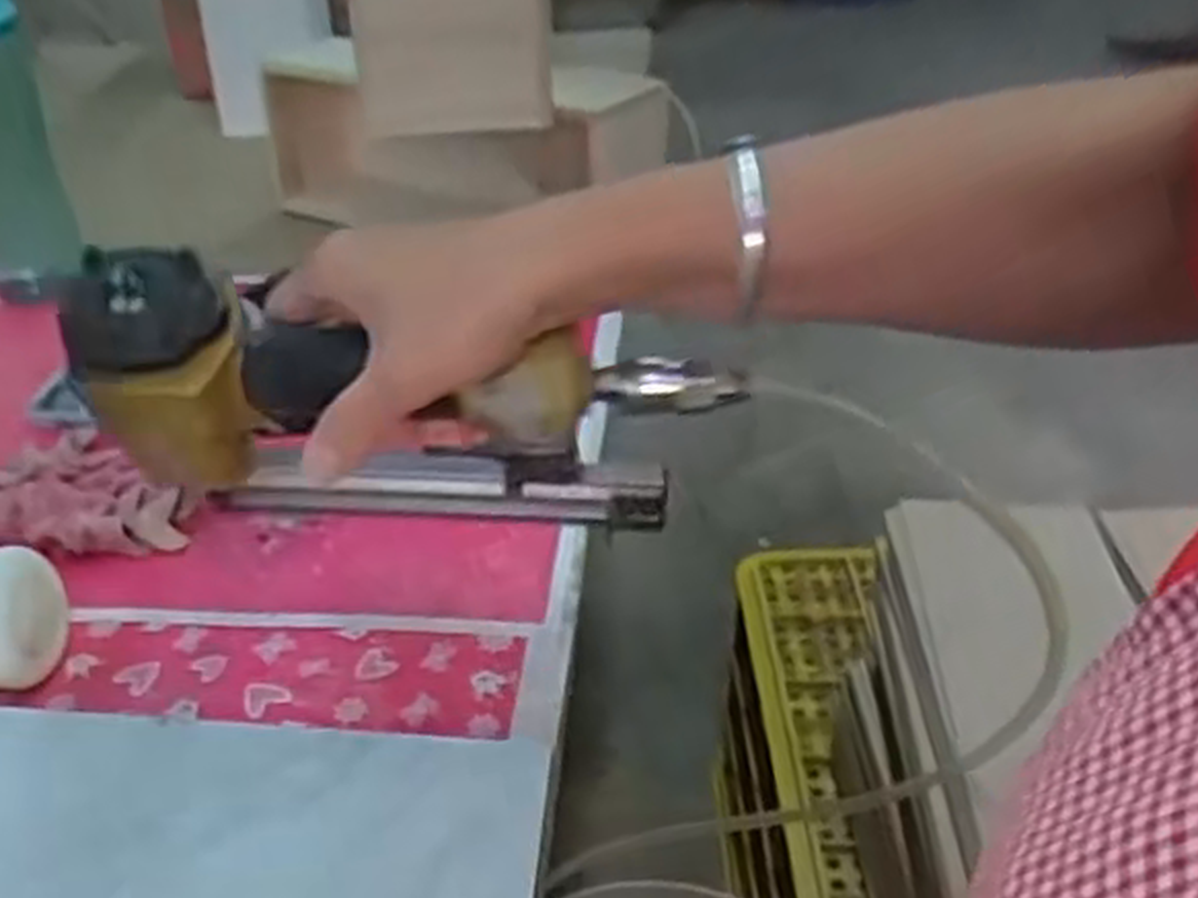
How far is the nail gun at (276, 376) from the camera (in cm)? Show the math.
Edge pixels: (79, 262), (747, 398)
True span ≈ 27.9 cm
Span in pixels = √((747 − 79)² + (398 − 262)²) = 682 px
Focal length ≈ 1210 px
Distance = focal length × true span / span in pixels = 1210 × 27.9 / 682 = 49.5 cm
